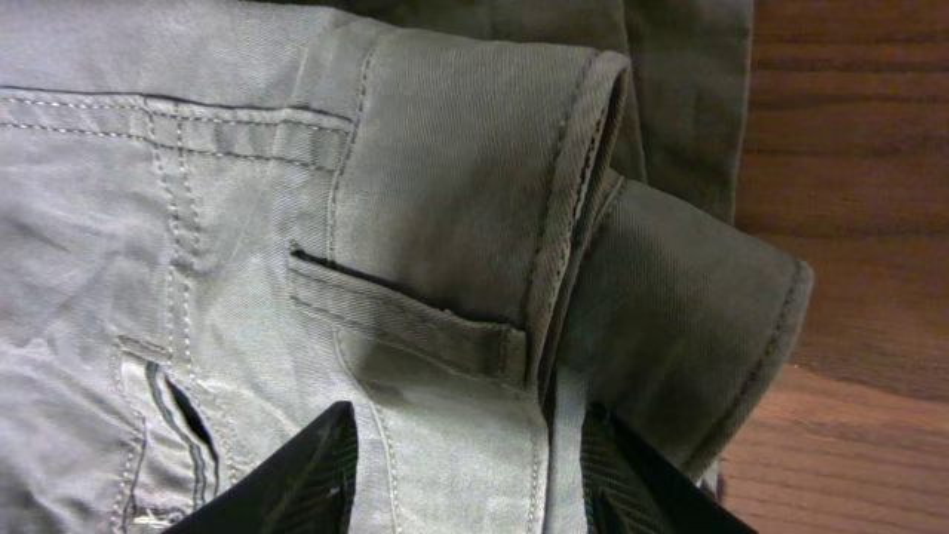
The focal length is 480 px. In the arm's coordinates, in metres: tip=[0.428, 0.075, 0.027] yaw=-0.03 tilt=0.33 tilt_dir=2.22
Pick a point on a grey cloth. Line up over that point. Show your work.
Grey cloth: pixel (318, 205)
Spot straight below the gripper: (476, 425)
Gap right in the image ≈ -0.030 m
Gap up in the image ≈ 0.045 m
Image right, in the arm's axes = (cos(yaw), sin(yaw)) = (cos(-0.03), sin(-0.03)) = (1.000, -0.030)
Image up, in the arm's axes = (-sin(yaw), cos(yaw)) = (0.030, 1.000)
Move = gap right * image right + gap up * image up = -0.030 * (1.000, -0.030) + 0.045 * (0.030, 1.000) = (-0.029, 0.046) m
Target = tip + move = (0.428, 0.075) + (-0.029, 0.046) = (0.399, 0.121) m
Distance to move = sqrt((-0.029)^2 + 0.046^2) = 0.054 m
Lined up before moving (within 0.02 m)? 0.054 >= 0.02, so no
